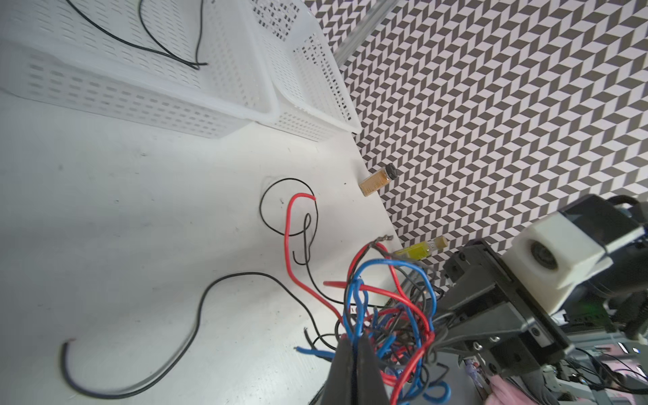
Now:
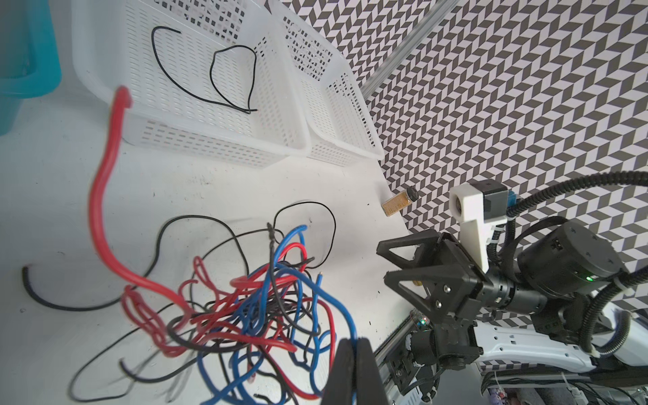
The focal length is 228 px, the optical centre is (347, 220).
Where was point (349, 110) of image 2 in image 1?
[320, 78]
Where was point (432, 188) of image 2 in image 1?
[410, 166]
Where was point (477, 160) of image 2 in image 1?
[454, 136]
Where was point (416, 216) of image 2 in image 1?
[394, 196]
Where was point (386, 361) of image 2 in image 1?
hidden
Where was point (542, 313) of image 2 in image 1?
moved
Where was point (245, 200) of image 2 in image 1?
[199, 177]
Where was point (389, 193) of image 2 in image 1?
[366, 172]
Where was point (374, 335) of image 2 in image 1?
hidden
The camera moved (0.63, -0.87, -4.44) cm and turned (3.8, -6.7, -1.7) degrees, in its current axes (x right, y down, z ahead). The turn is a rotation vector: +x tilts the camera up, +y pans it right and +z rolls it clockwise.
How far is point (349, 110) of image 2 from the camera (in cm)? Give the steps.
Same point in image 1: (320, 78)
Lens distortion: small, but non-square pixels can throw off triangulation
Estimated depth: about 67.6 cm
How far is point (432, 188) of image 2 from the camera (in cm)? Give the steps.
Same point in image 1: (410, 166)
Lens distortion: small
Without the rotation = (410, 166) rotated by (-3.8, 6.7, 1.7) degrees = (440, 182)
Parallax in x = 440 - 432 = 8 px, too small to triangulate
Estimated depth: about 75.2 cm
